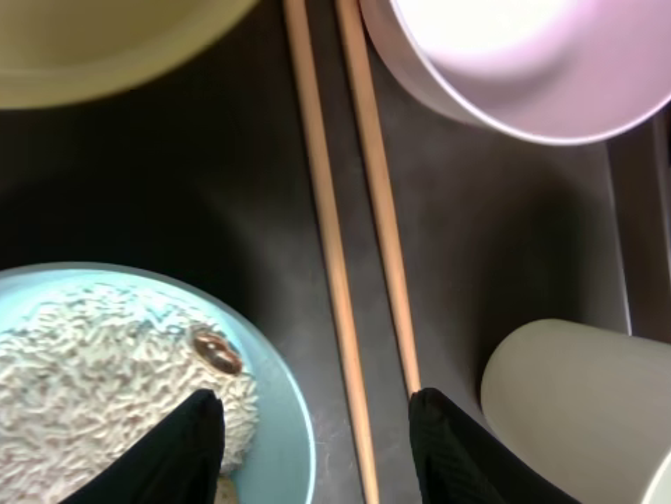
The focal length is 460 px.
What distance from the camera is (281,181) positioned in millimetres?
161

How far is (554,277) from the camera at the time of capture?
0.199m

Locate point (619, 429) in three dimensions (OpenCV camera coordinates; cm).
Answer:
(7.7, 4.8, 12.7)

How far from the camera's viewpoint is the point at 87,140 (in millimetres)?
142

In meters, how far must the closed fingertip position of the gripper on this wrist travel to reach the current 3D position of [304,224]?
0.083

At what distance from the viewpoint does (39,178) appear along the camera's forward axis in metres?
0.140

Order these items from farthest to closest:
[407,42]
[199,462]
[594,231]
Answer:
[594,231] → [407,42] → [199,462]

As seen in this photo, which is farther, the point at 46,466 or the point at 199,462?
the point at 46,466

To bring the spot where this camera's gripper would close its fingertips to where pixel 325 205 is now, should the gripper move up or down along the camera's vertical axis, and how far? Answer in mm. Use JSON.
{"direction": "up", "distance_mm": 51}

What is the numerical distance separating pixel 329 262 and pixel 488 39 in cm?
10.3

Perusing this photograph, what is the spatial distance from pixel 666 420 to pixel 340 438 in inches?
4.31

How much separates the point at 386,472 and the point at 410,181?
0.121 meters

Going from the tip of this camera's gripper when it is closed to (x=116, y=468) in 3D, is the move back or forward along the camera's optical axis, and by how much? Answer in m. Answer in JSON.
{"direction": "back", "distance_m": 0.034}

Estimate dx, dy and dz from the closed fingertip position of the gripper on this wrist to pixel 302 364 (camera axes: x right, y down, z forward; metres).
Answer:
(-0.007, 0.009, 0.079)

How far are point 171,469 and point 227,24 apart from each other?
0.119 meters

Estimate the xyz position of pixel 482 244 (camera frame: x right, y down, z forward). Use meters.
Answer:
(0.060, -0.003, 0.187)

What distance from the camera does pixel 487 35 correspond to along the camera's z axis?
0.172 metres

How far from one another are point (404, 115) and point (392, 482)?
150mm

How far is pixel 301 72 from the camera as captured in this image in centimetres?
15.7

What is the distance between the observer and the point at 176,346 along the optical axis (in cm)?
15.7

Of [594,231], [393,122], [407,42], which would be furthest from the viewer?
[594,231]

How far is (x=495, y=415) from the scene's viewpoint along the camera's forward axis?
181 millimetres

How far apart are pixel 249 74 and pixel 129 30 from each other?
40 millimetres

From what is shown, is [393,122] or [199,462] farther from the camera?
[393,122]

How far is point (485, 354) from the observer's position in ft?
0.641

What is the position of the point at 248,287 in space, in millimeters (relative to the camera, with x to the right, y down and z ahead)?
(-32, 13, 164)

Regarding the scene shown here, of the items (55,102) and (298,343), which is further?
(298,343)
